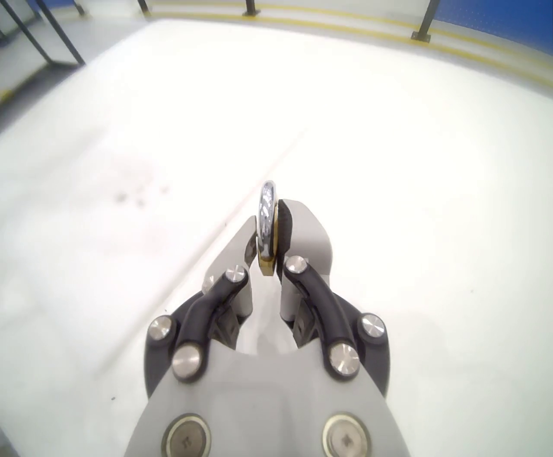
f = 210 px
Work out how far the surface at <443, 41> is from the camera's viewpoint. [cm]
129.9cm.

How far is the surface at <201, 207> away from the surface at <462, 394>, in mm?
244mm.

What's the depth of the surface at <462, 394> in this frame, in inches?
4.8in.

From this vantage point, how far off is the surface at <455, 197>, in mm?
180mm.

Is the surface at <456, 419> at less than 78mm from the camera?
Nope.

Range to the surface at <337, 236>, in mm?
176mm.

